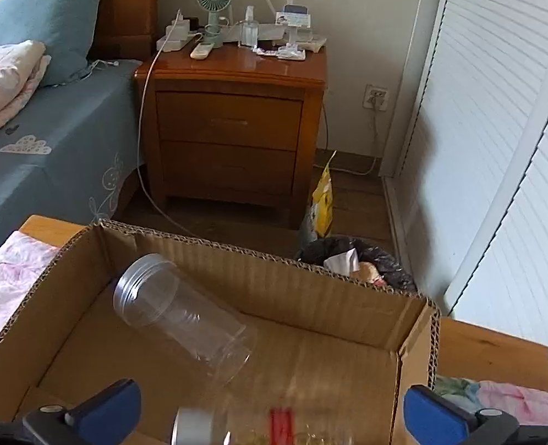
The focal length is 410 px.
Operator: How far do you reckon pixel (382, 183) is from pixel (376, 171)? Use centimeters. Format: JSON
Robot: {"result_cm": 5.5}
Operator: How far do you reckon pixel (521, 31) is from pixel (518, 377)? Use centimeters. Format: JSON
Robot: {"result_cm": 61.8}
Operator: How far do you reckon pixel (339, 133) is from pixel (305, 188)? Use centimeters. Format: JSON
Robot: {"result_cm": 41.0}
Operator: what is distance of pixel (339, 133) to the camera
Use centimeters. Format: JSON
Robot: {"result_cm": 144.7}
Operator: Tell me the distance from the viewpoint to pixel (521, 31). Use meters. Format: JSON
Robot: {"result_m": 0.586}
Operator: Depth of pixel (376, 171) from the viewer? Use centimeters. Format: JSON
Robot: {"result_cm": 150.9}
